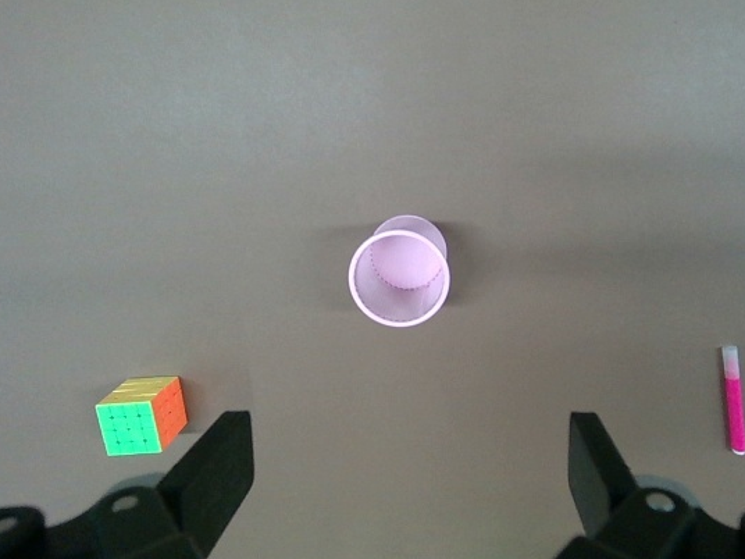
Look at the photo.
The pink cup sits on which side of the fingers, left or right? Return JSON.
Answer:
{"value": "left"}
Distance from the jaw tips to the pink cup along the approach axis, in mm? Return JSON.
Answer:
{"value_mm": 412}
